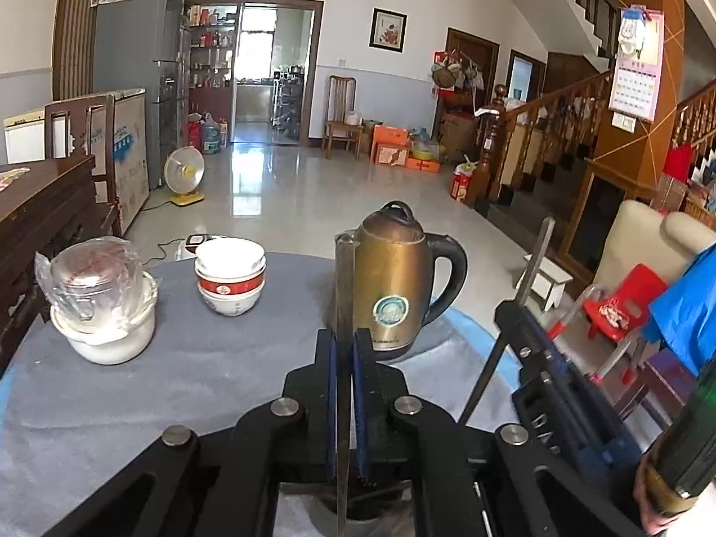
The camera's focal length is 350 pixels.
Operator: If the stacked bowls near (231, 274) were slid sideways to the farther side edge of the photo, which edge would it reach, right or left? Format: JSON
Robot: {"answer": "right"}
Operator: If I flick the white pot near (104, 336) sideways toward whichever left-or-right border of the image is closest, does it go left or right? Format: JSON
Robot: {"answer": "left"}
Operator: To centre the stacked bowls near (231, 274) by extending the frame, which side should I extend, right or left? Format: JSON
Robot: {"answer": "left"}
Operator: If the white pot near (104, 336) were slid sideways to the farther side edge of the photo, which edge would it reach, right or left? Format: JSON
Robot: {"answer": "right"}
